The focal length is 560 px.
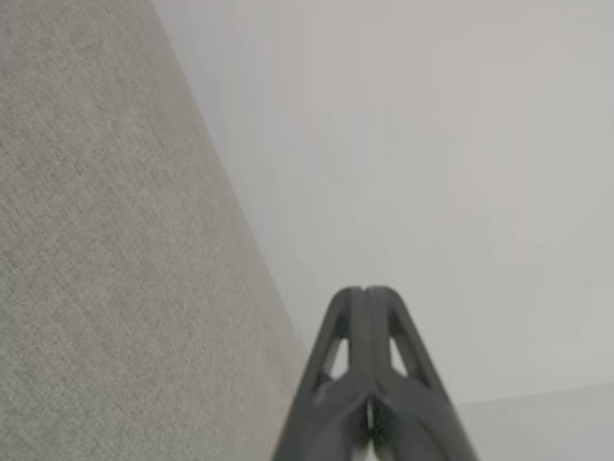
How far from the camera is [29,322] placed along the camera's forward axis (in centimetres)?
21.0

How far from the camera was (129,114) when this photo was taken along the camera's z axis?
11.68 inches

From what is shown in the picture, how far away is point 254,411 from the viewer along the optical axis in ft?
1.131

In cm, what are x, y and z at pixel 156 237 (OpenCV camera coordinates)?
(-7.4, 0.3, 29.2)

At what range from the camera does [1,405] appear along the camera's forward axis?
7.62 inches

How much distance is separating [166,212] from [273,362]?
13.8 cm

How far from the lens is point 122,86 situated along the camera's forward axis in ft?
0.976

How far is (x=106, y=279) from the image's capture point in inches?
9.90

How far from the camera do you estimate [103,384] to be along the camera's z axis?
9.32 inches

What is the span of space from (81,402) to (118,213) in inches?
3.38

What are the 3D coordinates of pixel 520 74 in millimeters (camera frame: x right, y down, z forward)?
(170, -124, 427)

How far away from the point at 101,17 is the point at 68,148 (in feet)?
0.290

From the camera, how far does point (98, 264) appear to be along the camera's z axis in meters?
0.248

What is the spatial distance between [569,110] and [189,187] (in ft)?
1.006

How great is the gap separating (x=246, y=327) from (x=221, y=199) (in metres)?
0.085

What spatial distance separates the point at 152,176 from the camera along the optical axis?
301 mm

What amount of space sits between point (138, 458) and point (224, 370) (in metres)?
0.084

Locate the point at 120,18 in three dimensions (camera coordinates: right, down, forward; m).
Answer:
(-0.100, -0.115, 0.313)
